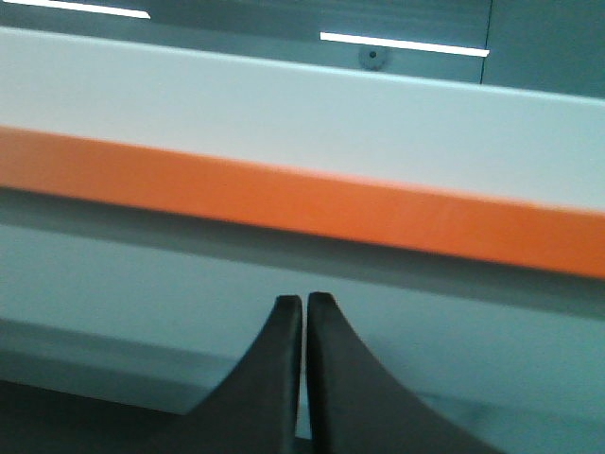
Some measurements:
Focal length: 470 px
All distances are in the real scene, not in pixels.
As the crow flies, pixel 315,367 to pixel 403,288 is 116 mm.
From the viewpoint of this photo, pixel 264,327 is 99 mm away.
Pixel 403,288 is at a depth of 204 mm.
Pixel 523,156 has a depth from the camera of 197 mm.
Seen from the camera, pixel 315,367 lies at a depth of 95 mm.
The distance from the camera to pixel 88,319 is 225 mm.
